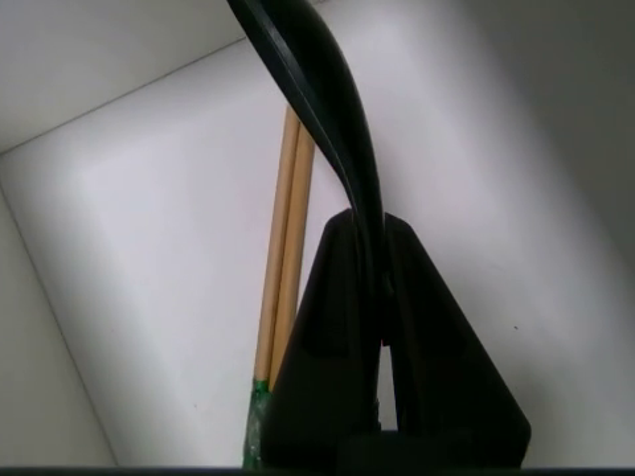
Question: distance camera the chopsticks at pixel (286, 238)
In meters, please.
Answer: 0.178 meters

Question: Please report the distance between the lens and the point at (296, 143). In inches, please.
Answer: 7.2 inches

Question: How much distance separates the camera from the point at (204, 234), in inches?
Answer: 7.1 inches

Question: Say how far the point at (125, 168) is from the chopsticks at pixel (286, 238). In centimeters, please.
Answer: 7.5 centimeters

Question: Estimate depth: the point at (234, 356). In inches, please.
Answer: 6.9 inches

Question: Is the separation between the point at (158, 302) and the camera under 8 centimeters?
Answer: nope

